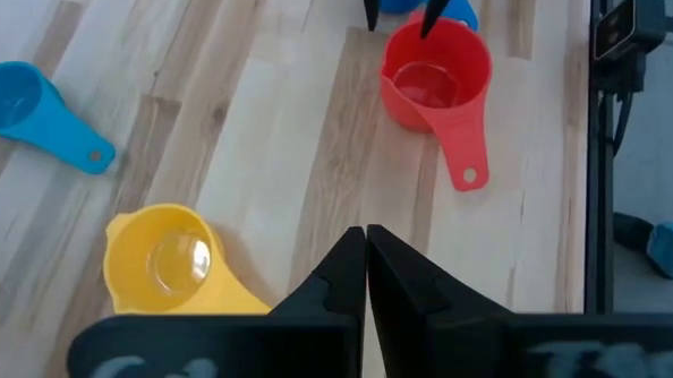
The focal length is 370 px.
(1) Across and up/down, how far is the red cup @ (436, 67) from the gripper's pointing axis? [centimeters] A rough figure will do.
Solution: It's 8 cm right and 4 cm up.
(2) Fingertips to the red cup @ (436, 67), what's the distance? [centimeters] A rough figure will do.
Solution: Looks like 27 cm.
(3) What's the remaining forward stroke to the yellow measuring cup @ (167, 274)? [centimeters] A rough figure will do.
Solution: About 15 cm, forward only.
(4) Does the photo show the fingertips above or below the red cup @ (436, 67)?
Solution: The fingertips appear below the red cup @ (436, 67) in the photo.
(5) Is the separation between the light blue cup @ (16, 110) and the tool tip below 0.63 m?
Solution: yes
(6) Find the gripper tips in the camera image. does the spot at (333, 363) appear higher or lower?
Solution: In the camera image, the spot at (333, 363) appears lower than the gripper tips.
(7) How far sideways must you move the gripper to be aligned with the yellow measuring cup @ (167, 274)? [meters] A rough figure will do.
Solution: Maybe 0.14 m left.
